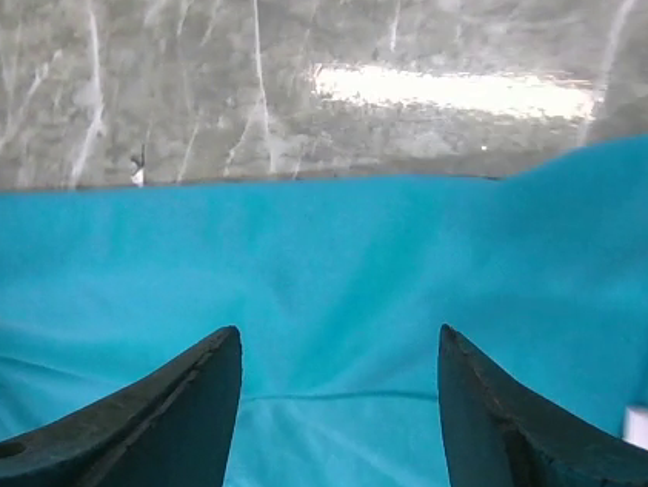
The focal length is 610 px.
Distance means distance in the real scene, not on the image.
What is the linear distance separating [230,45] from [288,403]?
15.5cm

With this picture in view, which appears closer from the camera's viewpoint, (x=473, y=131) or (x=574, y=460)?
(x=574, y=460)

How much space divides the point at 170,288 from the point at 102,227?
0.058 m

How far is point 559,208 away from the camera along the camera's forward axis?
192mm

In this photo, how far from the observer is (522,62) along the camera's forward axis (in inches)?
7.65

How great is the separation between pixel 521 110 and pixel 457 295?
6.7 centimetres

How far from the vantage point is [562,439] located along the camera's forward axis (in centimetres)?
7.7

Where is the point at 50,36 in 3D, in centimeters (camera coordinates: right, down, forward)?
(-14.7, -11.1, 33.6)

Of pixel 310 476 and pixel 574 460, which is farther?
pixel 310 476

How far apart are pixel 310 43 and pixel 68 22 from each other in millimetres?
157

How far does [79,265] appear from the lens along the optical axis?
350 mm

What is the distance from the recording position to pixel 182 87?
0.934 feet

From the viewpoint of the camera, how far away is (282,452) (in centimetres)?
26.3

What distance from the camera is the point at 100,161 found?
32.9cm

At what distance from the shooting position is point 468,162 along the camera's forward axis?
21.0cm

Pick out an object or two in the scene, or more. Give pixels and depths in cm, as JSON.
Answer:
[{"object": "cloth", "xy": [331, 299], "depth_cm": 24.9}]

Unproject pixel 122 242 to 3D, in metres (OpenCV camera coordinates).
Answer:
(-0.106, 0.000, 0.324)

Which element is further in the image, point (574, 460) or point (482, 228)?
point (482, 228)
